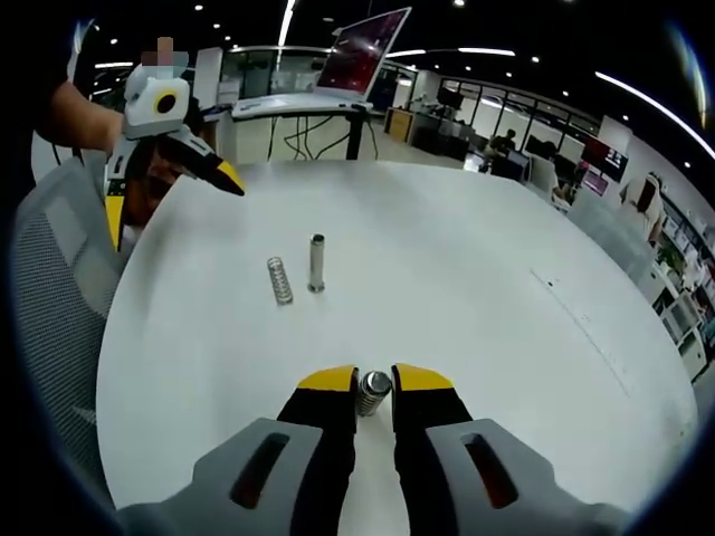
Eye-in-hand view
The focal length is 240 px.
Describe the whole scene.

In an office, a gripper with yellow-tipped fingers holds a metal pin with a spring around it above a white table. A separate spring and a metal pin are on the table, and a person's arm with another yellow-tipped gripper is at the left. Behind the table are desks, screens and a few people under ceiling lights.

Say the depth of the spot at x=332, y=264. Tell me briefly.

Somewhere near 257mm.

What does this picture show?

A gripper holds a small metal part with a spring around it over a white table, where a loose spring and a metal pin are lying.

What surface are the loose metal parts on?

They are on a white tabletop.

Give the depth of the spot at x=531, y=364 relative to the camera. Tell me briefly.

186mm from the camera.

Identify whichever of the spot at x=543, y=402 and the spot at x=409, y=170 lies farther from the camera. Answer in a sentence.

The more distant is the spot at x=409, y=170.

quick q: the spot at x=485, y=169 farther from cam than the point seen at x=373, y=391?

Yes.

